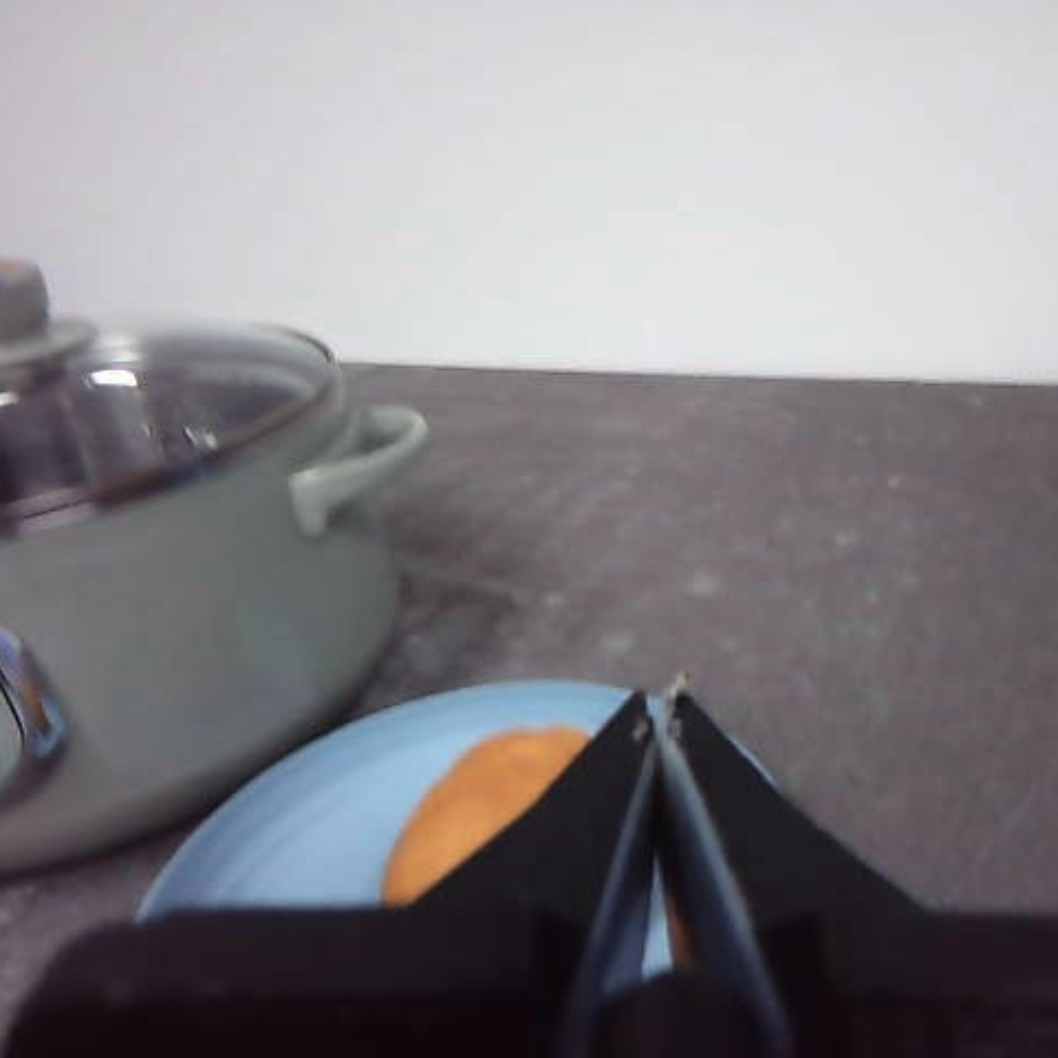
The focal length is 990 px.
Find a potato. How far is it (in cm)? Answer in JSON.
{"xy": [490, 801], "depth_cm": 28.0}
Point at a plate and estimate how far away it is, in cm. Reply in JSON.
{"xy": [314, 827], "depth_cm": 34.8}
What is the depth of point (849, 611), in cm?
47.3
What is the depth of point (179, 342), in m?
0.470
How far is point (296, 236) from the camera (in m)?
0.893
